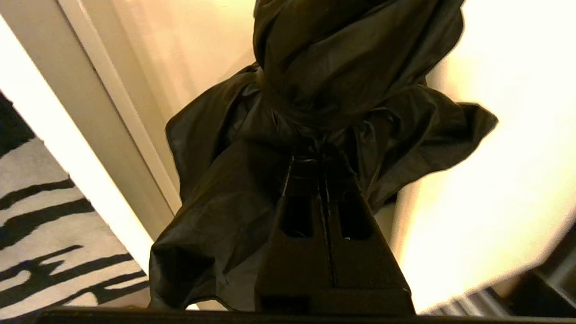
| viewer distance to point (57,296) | 68 cm |
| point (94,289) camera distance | 67 cm |
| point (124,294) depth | 70 cm |
